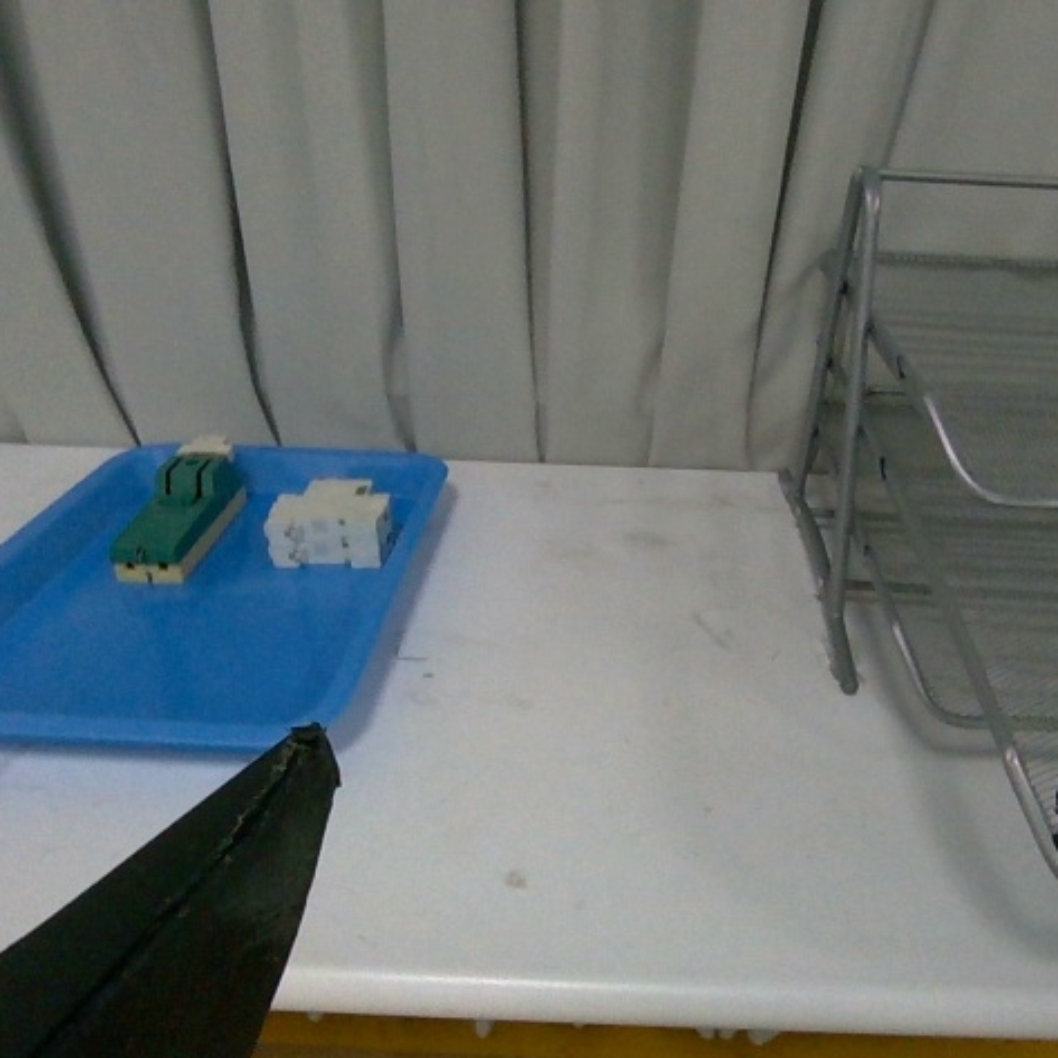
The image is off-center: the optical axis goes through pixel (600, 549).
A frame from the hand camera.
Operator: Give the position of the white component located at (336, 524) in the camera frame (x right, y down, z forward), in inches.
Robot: [-6.9, -0.7, 23.4]
